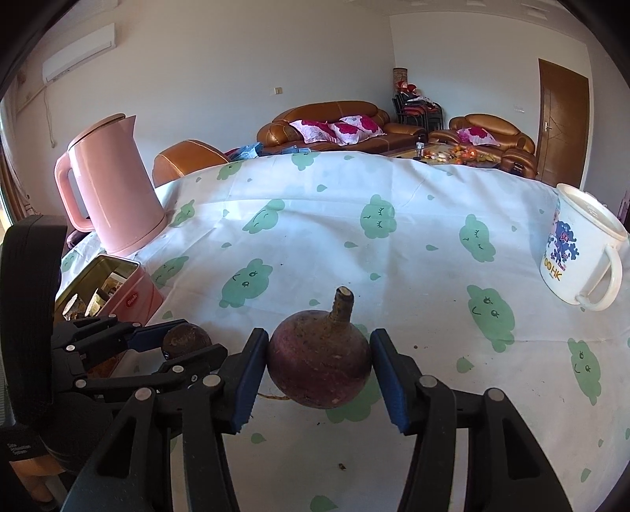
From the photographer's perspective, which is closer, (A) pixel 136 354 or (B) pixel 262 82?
(A) pixel 136 354

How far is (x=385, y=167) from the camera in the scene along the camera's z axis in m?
0.283

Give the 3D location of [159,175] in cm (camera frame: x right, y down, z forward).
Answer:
(-112.6, -68.4, 135.2)

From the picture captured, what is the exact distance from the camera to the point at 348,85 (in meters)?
2.702

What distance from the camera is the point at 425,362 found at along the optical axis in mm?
138

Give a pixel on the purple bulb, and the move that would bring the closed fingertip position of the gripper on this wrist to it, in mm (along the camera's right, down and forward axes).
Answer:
(319, 364), offset (0, 1, -36)

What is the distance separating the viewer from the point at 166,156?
1.090m

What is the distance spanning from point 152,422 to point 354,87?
3912 mm

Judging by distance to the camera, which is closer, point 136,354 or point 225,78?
point 136,354

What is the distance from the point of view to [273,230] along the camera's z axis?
287 millimetres

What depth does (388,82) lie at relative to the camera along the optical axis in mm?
3098

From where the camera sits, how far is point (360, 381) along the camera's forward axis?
0.098 m

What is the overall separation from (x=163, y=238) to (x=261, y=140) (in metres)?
2.365

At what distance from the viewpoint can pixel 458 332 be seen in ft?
0.491

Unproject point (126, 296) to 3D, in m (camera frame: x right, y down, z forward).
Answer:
(-0.176, 0.023, 0.170)

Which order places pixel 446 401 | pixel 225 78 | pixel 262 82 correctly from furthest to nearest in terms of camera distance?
pixel 262 82, pixel 225 78, pixel 446 401

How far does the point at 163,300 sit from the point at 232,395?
0.650 ft

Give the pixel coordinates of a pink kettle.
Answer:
(110, 185)

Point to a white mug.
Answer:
(583,264)

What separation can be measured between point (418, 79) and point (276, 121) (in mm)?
2813
